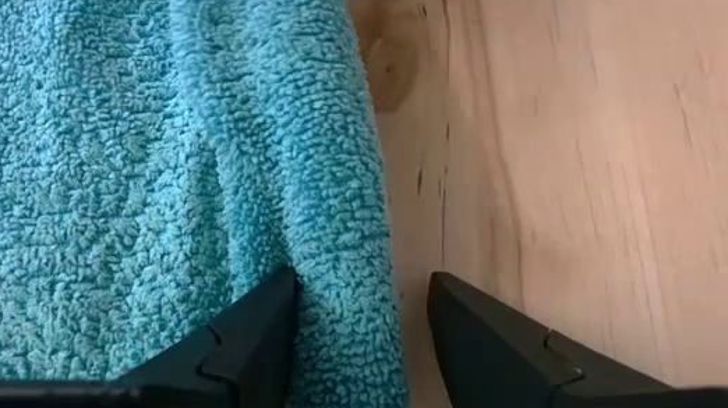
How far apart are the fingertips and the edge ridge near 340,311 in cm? 1.6 cm
